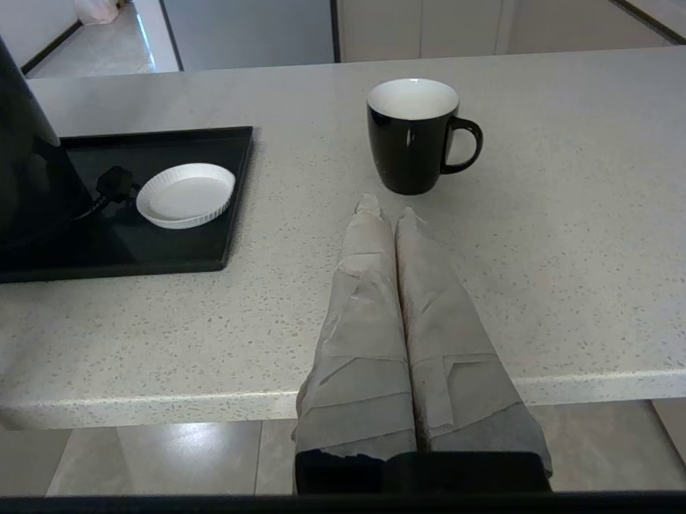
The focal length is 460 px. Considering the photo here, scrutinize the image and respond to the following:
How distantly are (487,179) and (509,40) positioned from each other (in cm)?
167.1

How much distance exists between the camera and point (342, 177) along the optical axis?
0.500m

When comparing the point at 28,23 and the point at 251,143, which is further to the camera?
the point at 28,23

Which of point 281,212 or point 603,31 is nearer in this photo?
point 281,212

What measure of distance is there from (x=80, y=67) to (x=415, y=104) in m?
3.207

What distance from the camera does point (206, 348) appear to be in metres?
0.360

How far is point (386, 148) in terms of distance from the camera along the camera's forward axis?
17.61 inches

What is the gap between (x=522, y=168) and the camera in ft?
1.648

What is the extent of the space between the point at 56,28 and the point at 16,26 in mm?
473

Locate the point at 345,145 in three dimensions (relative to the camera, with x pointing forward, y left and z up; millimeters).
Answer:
(543, -3, 132)

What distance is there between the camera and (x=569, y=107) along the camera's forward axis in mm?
597

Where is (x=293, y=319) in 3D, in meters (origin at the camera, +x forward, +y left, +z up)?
(0.374, 0.040, -0.051)

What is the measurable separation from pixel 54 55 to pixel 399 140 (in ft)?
11.517

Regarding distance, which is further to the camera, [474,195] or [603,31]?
[603,31]

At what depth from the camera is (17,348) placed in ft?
1.204

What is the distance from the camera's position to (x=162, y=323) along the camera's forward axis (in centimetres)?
37.8

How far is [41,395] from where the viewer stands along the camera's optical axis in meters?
0.337
